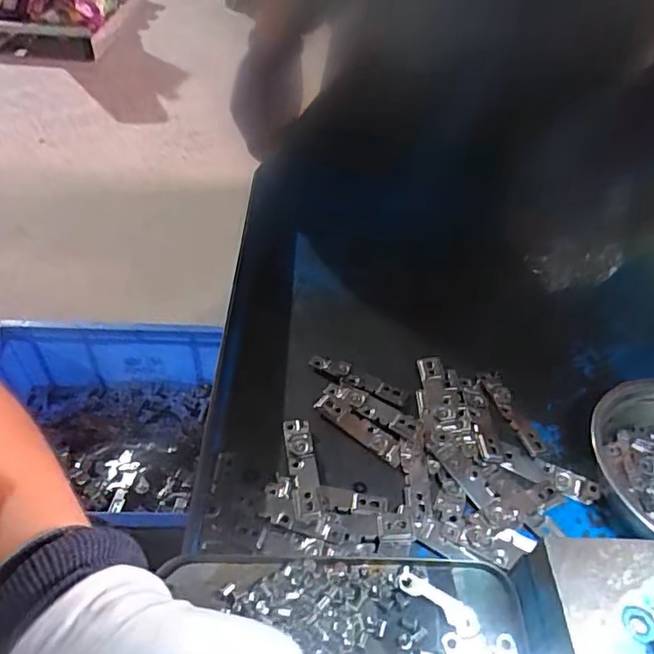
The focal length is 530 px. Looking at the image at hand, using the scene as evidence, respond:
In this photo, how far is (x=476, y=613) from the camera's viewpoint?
28.6 centimetres

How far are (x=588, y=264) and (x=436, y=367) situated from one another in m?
0.22

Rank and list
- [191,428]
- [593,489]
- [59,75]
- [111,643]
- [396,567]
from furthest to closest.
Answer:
[59,75] → [191,428] → [593,489] → [396,567] → [111,643]

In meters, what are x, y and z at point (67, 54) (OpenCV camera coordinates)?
(-1.003, -1.054, 2.069)

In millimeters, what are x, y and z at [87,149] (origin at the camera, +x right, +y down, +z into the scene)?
(-802, -594, 1794)

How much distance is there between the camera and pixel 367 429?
421 mm

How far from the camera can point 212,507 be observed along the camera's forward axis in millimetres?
367

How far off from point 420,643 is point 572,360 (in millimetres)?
310

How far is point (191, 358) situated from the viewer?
925 millimetres

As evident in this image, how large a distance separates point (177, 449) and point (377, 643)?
2.134ft

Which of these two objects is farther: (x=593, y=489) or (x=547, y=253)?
(x=547, y=253)

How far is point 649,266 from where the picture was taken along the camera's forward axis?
0.54m

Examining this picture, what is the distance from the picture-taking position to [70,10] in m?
1.99

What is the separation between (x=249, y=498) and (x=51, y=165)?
173.4 centimetres

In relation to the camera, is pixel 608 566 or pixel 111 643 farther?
pixel 608 566

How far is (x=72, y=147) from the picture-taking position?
5.820ft

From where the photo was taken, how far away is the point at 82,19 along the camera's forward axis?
201.4 cm

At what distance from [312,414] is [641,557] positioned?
0.780 feet

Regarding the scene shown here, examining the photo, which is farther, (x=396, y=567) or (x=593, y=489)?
(x=593, y=489)

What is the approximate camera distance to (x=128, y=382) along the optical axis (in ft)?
3.15

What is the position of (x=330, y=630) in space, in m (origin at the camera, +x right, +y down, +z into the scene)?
(0.002, 0.155, 0.273)

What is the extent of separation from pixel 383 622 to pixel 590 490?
20.7 centimetres

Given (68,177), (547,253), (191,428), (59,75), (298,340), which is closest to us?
(298,340)
